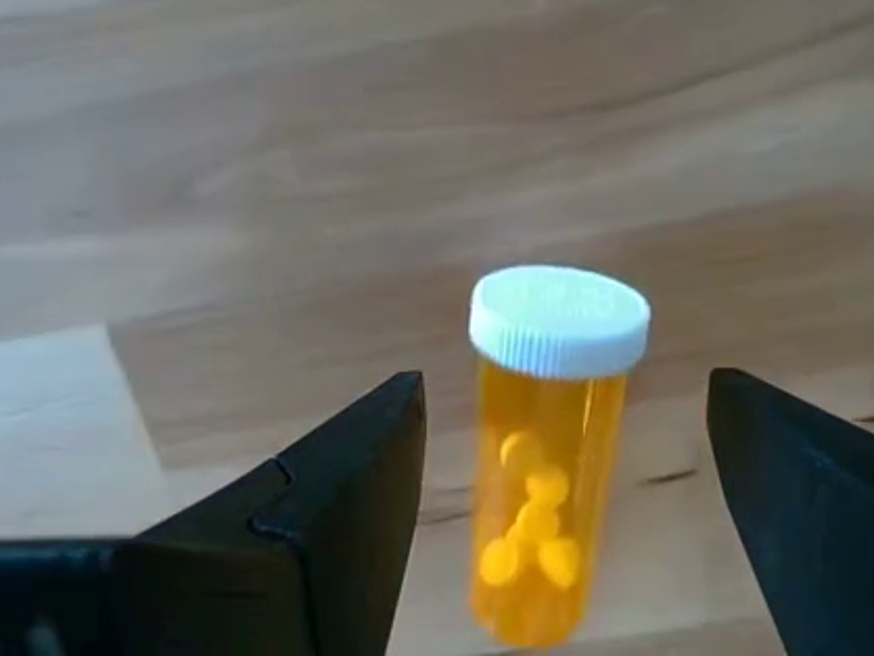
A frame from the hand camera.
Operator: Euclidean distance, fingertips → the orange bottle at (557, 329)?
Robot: ~1.9 cm
